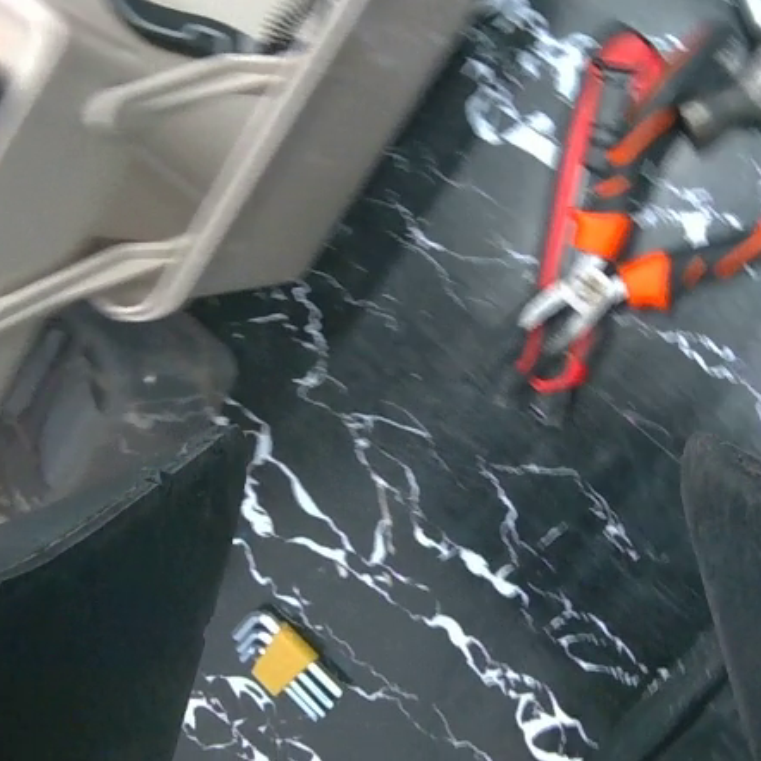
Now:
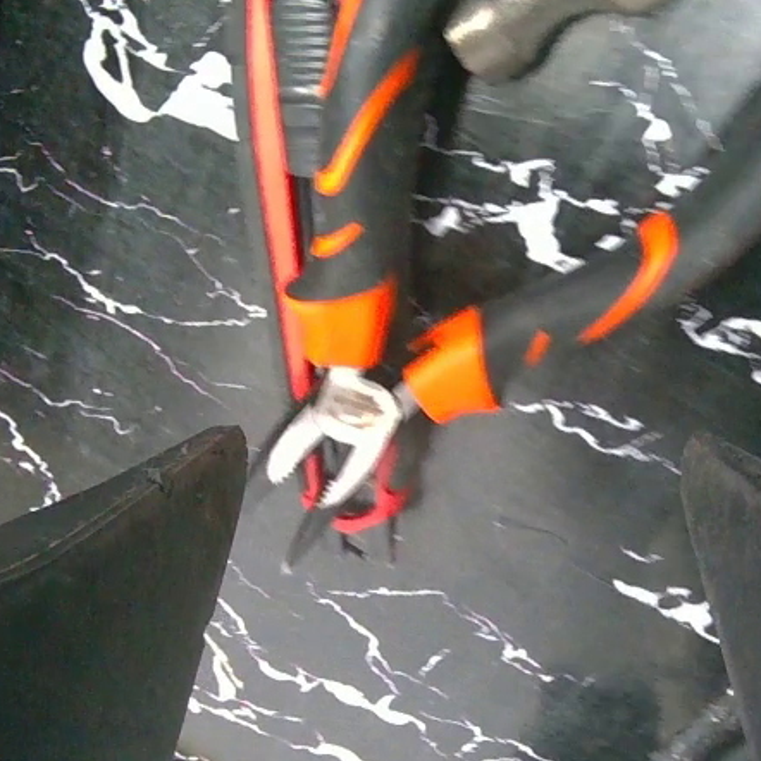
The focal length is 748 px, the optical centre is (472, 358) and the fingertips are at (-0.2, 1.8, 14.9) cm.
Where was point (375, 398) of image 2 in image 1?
[602, 283]
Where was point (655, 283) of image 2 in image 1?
out of view
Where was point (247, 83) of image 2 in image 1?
[569, 122]
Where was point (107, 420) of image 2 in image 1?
[385, 318]
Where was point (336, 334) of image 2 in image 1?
[595, 235]
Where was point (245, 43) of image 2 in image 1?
[576, 102]
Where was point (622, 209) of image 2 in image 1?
[742, 223]
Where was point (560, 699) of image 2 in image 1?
[639, 578]
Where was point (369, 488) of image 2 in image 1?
[569, 357]
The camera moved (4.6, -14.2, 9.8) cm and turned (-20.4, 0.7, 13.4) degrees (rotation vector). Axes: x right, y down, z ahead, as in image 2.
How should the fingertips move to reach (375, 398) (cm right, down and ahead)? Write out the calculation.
Match in image 1: (602, 283)
Lens distortion: small
Corrected for the turn = (602, 283) rotated by (20.4, -0.7, -13.4) degrees = (550, -38)
Parallax in y = -38 - 398 = -436 px
Pixels from centre = -38 - 358 = -396 px
Depth = (focal length * move down - pixels from centre * move ahead) / parallax = (748 * (-14.2) - (-396) * 9.8) / (-436) = (-10621.6 - (-3880.8)) / (-436) = -6740.8 / (-436) = 15.5 cm
Right of the camera = (x - centre x) * depth / focal length = (375 - 472) * 15.5 / 748 = -2.0 cm
Down from the camera = (y - centre y) * depth / focal length = (398 - 358) * 15.5 / 748 = 0.8 cm
From the fingertips = (right, down, depth) - fingertips = (-2.0, 0.8, 15.5) - (-0.2, 1.8, 14.9) = (-1.8, -1.0, 0.6) cm
Would closing now pinch that exact spot? maybe
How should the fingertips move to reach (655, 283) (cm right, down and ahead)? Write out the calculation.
Match in image 1: out of view, so can't triangulate
Depth by eye: about 13.6 cm
Right of the camera = (x - centre x) * depth / focal length = (655 - 472) * 13.6 / 748 = 3.3 cm
Down from the camera = (y - centre y) * depth / focal length = (283 - 358) * 13.6 / 748 = -1.4 cm
From the fingertips = (right, down, depth) - fingertips = (3.3, -1.4, 13.6) - (-0.2, 1.8, 14.9) = (3.5, -3.2, -1.3) cm
Would closing now pinch that exact spot? no
